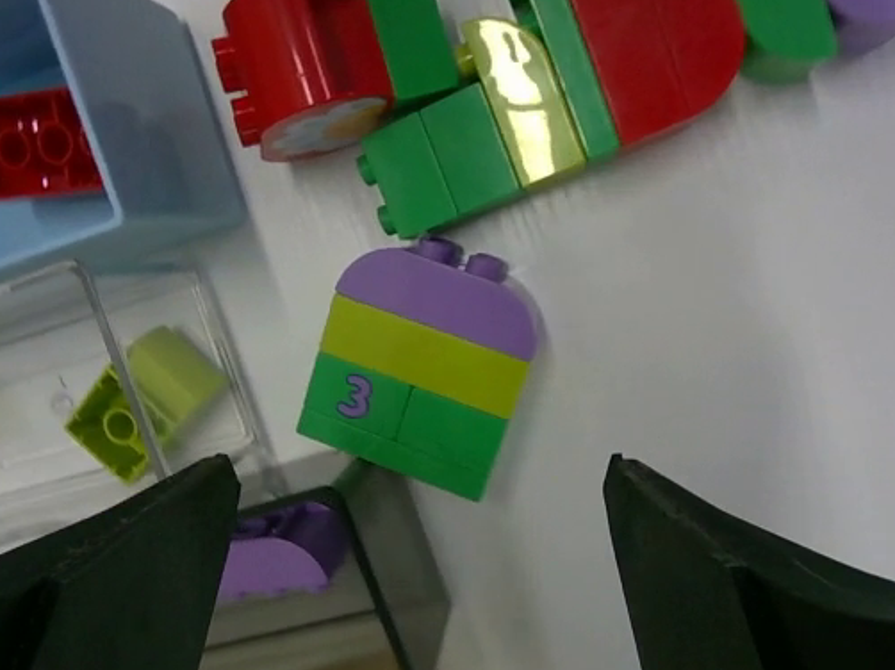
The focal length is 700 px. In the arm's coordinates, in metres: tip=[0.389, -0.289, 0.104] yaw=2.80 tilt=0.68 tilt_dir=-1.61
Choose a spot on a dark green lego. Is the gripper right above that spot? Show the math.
Dark green lego: pixel (421, 65)
Where the gripper would land: (478, 403)
Gap right in the picture: about -0.015 m
Gap up in the picture: about 0.096 m
Picture right, in the arm's axes = (cos(yaw), sin(yaw)) = (cos(2.80), sin(2.80)) = (-0.942, 0.335)
Picture up, in the arm's axes = (-sin(yaw), cos(yaw)) = (-0.335, -0.942)
Move = gap right * picture right + gap up * picture up = -0.015 * (-0.942, 0.335) + 0.096 * (-0.335, -0.942) = (-0.018, -0.095) m
Target = tip + move = (0.389, -0.289) + (-0.018, -0.095) = (0.371, -0.384) m
Distance to move = sqrt((-0.018)^2 + (-0.095)^2) = 0.097 m
Lined up (within 0.02 m)? 0.097 >= 0.02, so no
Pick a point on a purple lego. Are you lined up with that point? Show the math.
Purple lego: pixel (418, 282)
Where the gripper would land: (478, 403)
Gap right in the picture: about -0.018 m
Gap up in the picture: about 0.036 m
Picture right, in the arm's axes = (cos(yaw), sin(yaw)) = (cos(2.80), sin(2.80)) = (-0.942, 0.335)
Picture up, in the arm's axes = (-sin(yaw), cos(yaw)) = (-0.335, -0.942)
Move = gap right * picture right + gap up * picture up = -0.018 * (-0.942, 0.335) + 0.036 * (-0.335, -0.942) = (0.005, -0.040) m
Target = tip + move = (0.389, -0.289) + (0.005, -0.040) = (0.394, -0.329) m
Distance to move = sqrt(0.005^2 + (-0.040)^2) = 0.040 m
Lined up (within 0.02 m)? 0.040 >= 0.02, so no
